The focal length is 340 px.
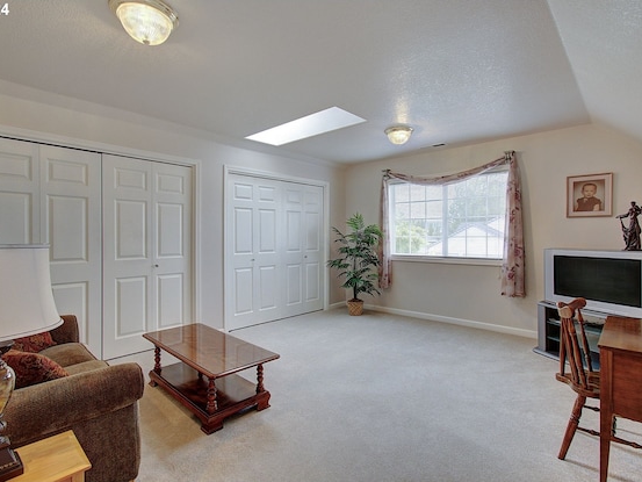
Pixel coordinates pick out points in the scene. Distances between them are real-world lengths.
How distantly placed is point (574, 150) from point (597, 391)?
3.01m

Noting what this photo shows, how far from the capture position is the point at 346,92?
9.21 ft

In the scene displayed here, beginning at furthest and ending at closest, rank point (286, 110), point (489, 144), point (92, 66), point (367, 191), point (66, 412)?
point (367, 191)
point (489, 144)
point (286, 110)
point (92, 66)
point (66, 412)

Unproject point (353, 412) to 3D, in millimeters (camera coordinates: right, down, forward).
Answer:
(227, 1193, 2344)

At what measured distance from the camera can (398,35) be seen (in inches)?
78.4

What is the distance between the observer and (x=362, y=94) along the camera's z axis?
2.85m

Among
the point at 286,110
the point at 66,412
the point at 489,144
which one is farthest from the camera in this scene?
the point at 489,144

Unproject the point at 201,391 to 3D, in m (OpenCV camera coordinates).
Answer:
(-0.87, 1.10, 2.47)

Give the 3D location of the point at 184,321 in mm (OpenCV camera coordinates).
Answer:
(-1593, 931, 3963)

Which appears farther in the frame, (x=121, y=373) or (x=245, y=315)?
(x=245, y=315)

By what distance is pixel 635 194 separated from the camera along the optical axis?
11.0 feet

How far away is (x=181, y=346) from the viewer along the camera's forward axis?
2.57m

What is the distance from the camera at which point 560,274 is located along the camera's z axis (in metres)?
3.40

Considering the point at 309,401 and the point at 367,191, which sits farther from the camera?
the point at 367,191

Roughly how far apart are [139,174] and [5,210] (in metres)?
1.12

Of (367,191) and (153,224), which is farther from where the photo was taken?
(367,191)

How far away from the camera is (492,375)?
2.93 meters

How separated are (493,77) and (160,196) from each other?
3.38 metres

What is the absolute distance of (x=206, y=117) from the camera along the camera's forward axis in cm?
351

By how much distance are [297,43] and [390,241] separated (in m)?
3.67

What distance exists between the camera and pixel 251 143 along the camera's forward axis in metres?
4.37

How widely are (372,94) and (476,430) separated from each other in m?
2.60

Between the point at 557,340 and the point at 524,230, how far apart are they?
1.31m
